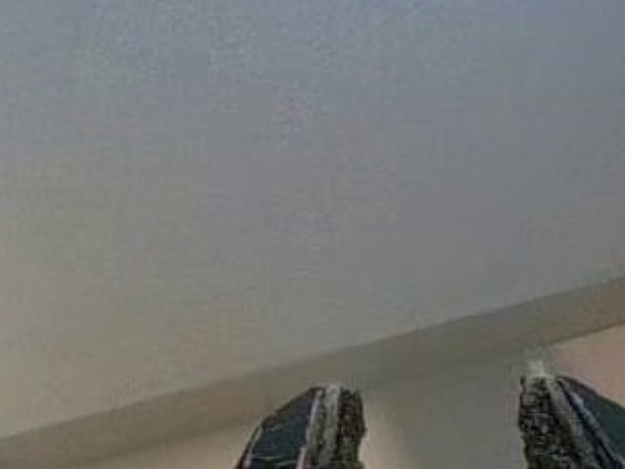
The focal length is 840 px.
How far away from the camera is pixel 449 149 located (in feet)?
2.812

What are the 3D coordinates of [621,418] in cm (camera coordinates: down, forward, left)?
(2.0, 9.0, -3.4)

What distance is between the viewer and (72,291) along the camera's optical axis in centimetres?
86.3

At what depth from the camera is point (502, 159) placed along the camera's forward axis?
878 millimetres

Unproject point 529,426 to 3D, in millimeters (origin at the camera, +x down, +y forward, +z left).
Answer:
(25, 104, -28)

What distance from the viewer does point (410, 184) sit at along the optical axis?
871mm

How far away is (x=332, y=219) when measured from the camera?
877 millimetres

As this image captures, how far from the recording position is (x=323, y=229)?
2.891 feet

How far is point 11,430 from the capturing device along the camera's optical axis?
0.961 metres

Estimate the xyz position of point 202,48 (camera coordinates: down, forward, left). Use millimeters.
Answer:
(-158, 736, 94)

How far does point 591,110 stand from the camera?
2.846 feet

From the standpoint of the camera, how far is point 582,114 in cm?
86.8
